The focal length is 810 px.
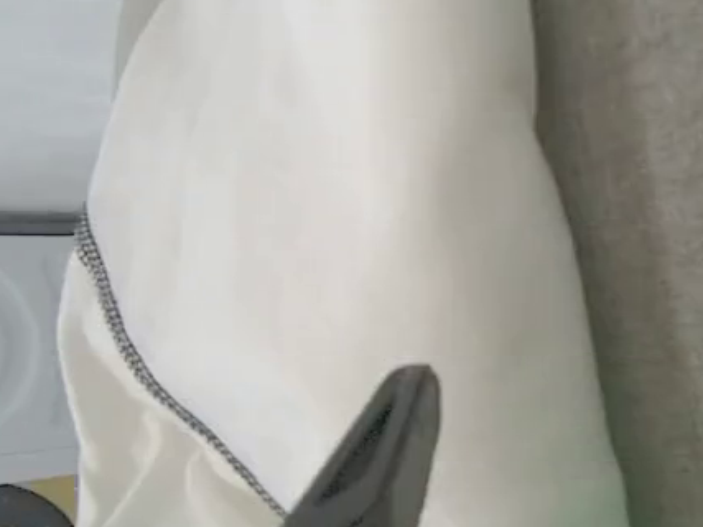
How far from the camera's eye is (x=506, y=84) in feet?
0.471

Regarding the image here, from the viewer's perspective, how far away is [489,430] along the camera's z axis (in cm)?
13.3

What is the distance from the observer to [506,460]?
13.2 centimetres

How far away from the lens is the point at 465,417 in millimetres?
136

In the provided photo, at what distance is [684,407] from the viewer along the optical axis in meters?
0.125

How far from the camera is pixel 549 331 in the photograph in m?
0.136
